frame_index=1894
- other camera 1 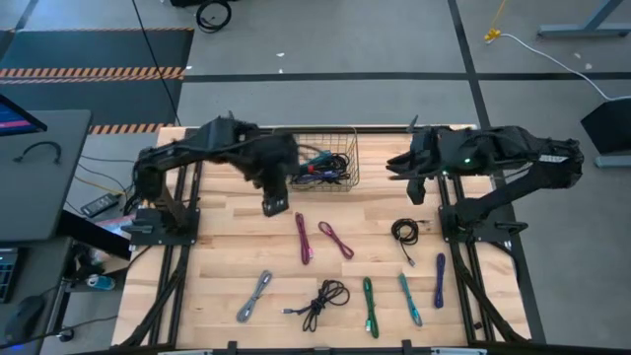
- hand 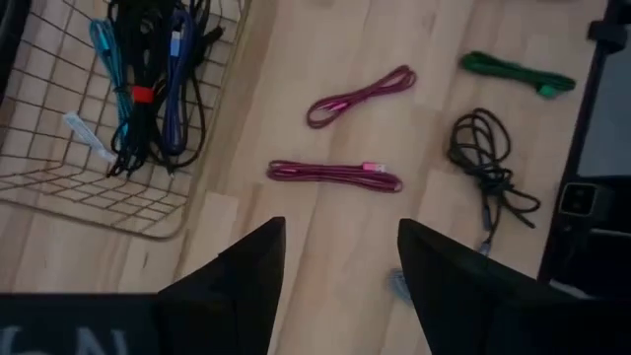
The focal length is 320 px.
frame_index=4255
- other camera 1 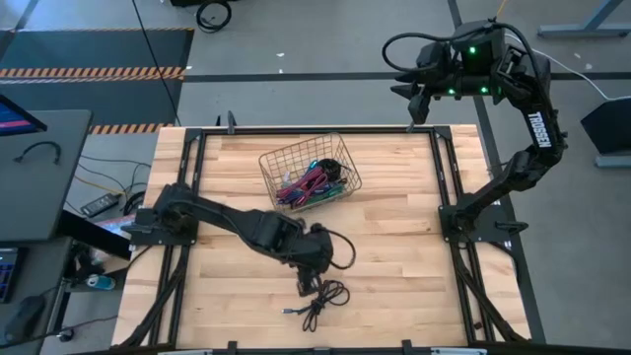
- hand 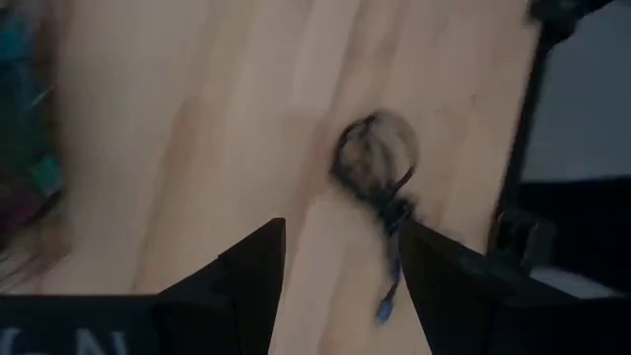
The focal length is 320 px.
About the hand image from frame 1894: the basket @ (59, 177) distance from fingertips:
0.417 meters
